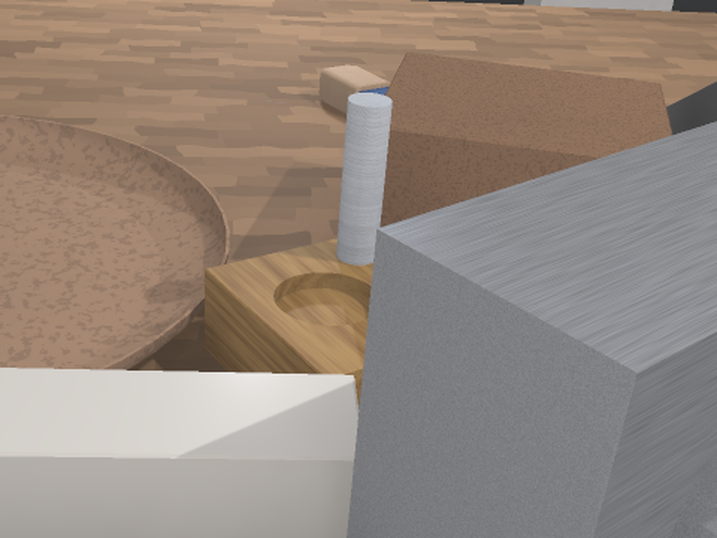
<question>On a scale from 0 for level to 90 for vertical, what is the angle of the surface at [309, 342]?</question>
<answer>0 deg</answer>
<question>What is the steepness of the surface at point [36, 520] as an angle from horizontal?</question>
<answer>90 deg</answer>
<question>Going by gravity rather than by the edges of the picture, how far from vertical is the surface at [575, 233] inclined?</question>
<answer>90 deg</answer>
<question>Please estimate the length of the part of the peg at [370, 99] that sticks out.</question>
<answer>6 cm</answer>
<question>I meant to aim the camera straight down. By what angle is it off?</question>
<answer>62 deg</answer>
